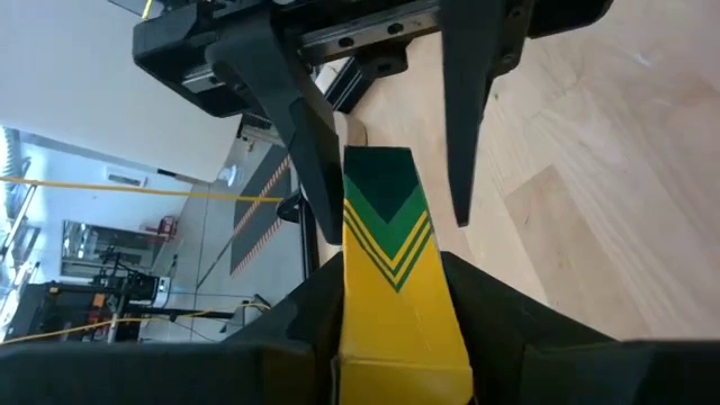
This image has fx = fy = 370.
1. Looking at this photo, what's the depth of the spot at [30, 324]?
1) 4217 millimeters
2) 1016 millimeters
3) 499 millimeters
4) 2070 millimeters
4
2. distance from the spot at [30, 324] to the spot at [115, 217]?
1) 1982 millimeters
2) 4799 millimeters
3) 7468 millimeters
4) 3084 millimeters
4
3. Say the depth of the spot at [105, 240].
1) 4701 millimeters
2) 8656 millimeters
1
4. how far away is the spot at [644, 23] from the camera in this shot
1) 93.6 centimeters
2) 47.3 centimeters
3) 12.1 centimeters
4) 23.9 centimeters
4
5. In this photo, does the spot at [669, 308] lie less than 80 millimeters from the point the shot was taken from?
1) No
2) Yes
1
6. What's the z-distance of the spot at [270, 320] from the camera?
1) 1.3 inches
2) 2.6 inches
2
